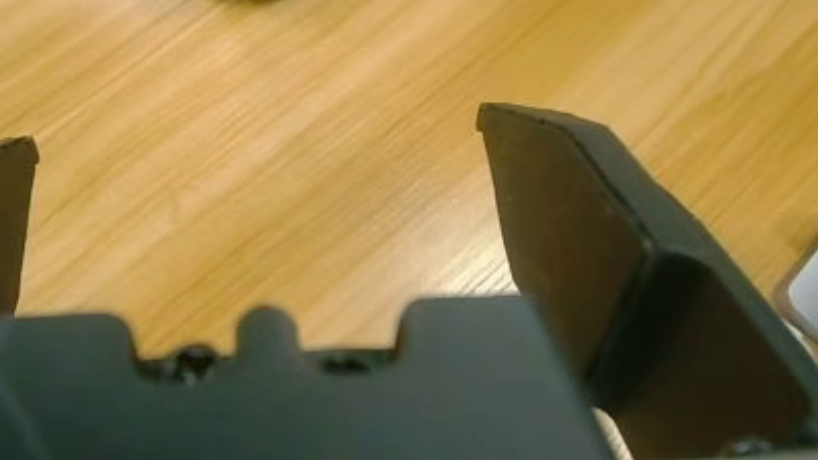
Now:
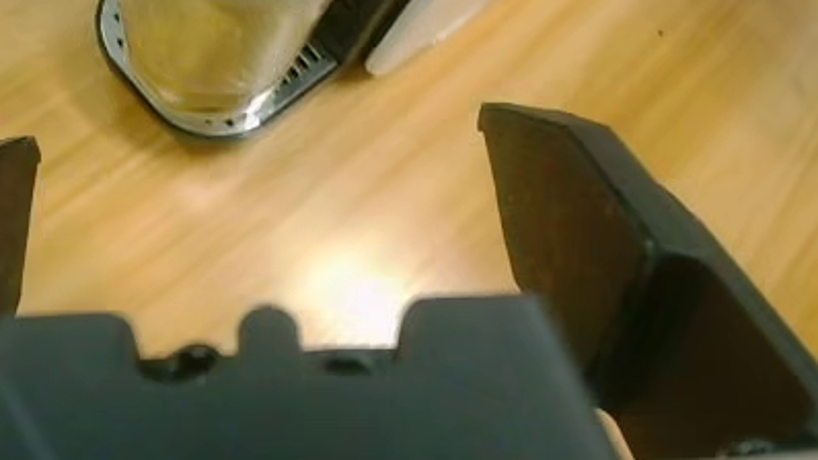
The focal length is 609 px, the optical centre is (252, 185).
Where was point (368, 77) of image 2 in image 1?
out of view
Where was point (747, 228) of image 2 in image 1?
[743, 23]
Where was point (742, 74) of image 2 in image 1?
out of view
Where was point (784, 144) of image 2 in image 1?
out of view
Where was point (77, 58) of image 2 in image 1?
out of view
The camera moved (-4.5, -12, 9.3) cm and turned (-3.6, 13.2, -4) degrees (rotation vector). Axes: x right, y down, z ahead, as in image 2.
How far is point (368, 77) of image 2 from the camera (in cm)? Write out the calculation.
In image 1: out of view, so can't triangulate
Depth by eye ≈ 28.3 cm
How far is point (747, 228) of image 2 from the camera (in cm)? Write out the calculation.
In image 1: (743, 23)
Lens distortion: small
Without the rotation = (743, 23) rotated by (3.6, -13.2, 4) degrees = (560, 33)
Shift in y = 33 - 228 = -195 px
Pixels from centre = 33 - 185 = -152 px
Depth = (focal length * move down - pixels from centre * move ahead) / shift = (609 * (-12) - (-152) * 9.3) / (-195) = (-7308 - (-1413.6)) / (-195) = -5894.4 / (-195) = 30.2 cm
